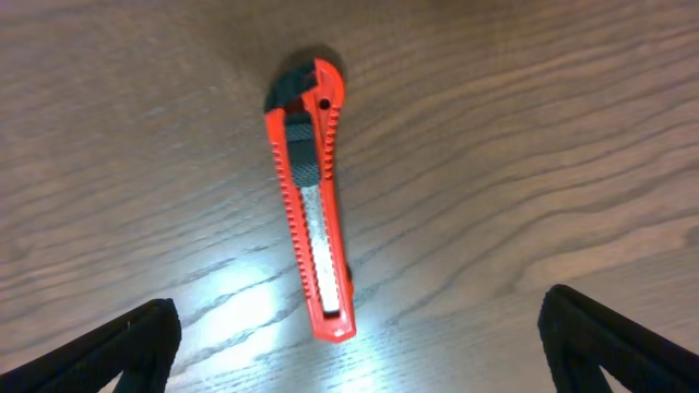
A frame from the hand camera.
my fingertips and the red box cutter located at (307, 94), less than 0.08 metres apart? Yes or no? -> No
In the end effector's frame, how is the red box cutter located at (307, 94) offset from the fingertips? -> Left: 0.018 metres, up: 0.046 metres, forward: 0.092 metres
